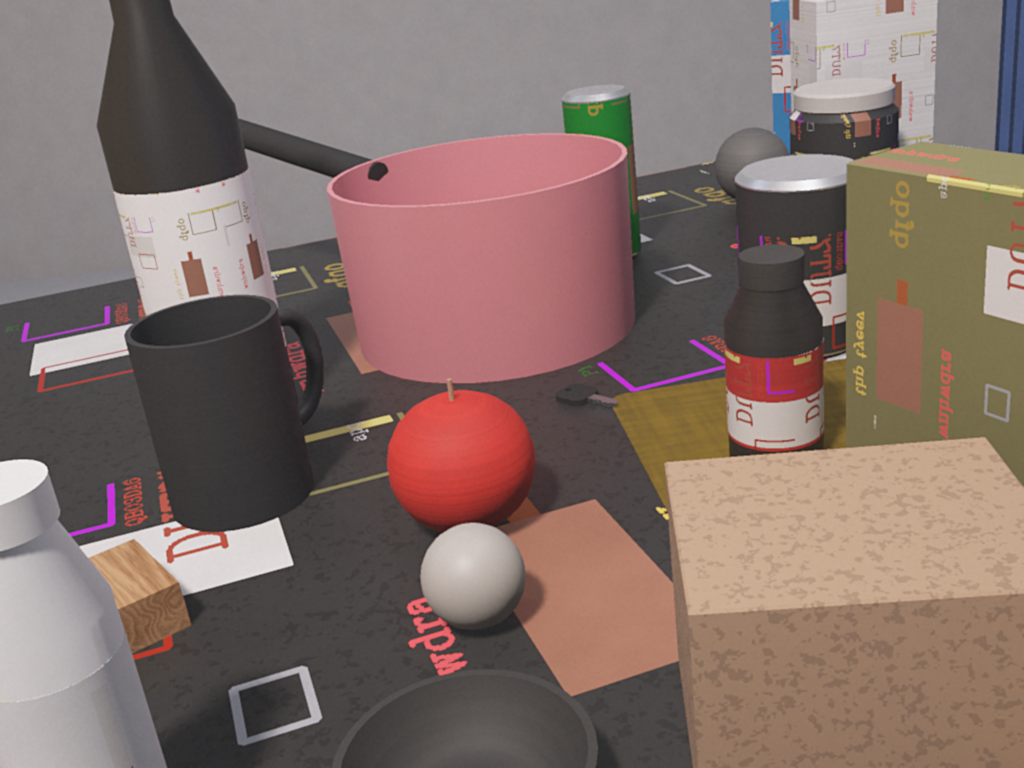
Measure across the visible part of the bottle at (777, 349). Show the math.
True size ≈ 4.4 cm
Opposite edges: (725, 351), (822, 348)
Size in pixels = √((822 - 725)² + (351 - 348)²) = 97 px
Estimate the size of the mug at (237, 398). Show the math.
True size ≈ 12.3 cm
Opposite edges: (210, 297), (271, 520)
Size in pixels = √((271 - 210)² + (520 - 297)²) = 231 px
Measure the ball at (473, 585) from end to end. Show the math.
True size ≈ 4.2 cm
Opposite edges: (473, 523), (473, 629)
Size in pixels = 629 - 523 = 106 px
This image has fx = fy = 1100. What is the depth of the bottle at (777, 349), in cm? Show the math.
Distance from the camera = focal length × true size / size in pixels = 1100 × 4.4 / 97 = 49.9 cm
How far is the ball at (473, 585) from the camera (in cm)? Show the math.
Distance from the camera = focal length × true size / size in pixels = 1100 × 4.2 / 106 = 43.6 cm
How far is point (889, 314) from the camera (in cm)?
41.7
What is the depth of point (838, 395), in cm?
61.2
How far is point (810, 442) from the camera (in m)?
0.531
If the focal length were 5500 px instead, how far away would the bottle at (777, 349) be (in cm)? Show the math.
Distance from the camera = focal length × true size / size in pixels = 5500 × 4.4 / 97 = 249.5 cm
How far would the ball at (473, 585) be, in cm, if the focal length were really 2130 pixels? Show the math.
Distance from the camera = focal length × true size / size in pixels = 2130 × 4.2 / 106 = 84.4 cm
